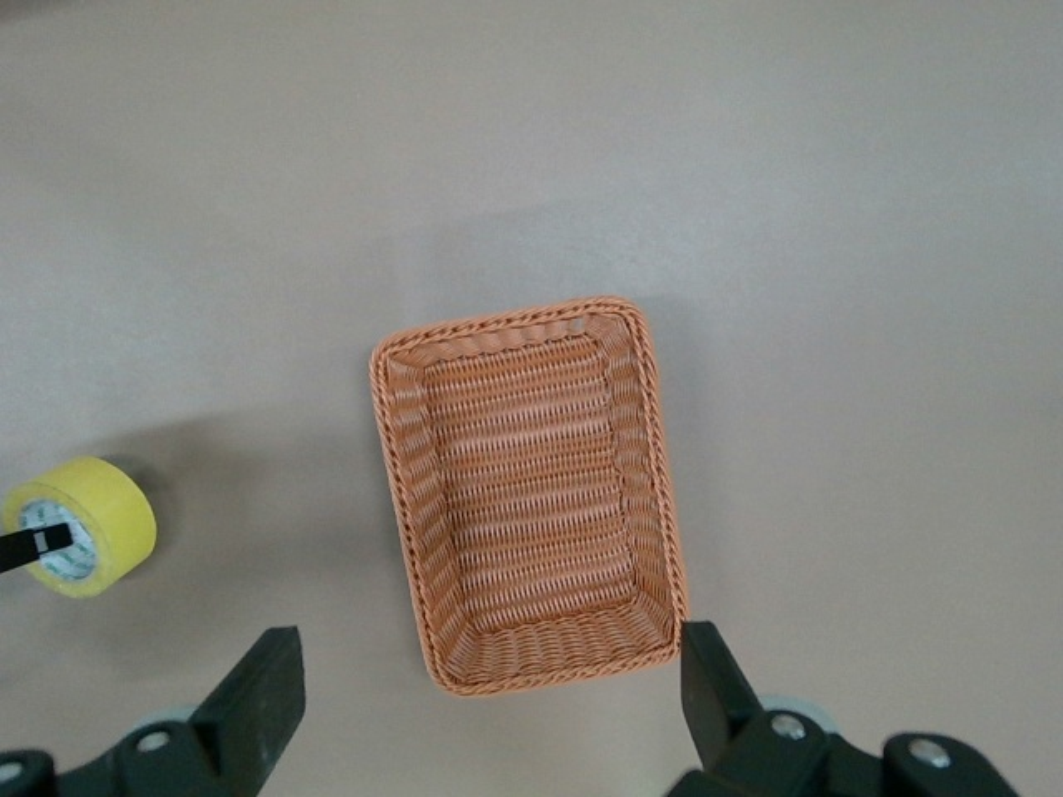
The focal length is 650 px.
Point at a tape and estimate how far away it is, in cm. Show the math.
Location: (83, 523)
Edges: (47, 471), (117, 580)
Span in pixels = √((117 − 47)² + (580 − 471)²) = 130 px
Real span ≈ 11.1 cm
Depth = focal length × real span / span in pixels = 650 × 11.1 / 130 = 55.5 cm
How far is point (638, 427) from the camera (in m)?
0.573
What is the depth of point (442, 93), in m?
0.586
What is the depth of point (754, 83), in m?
0.586
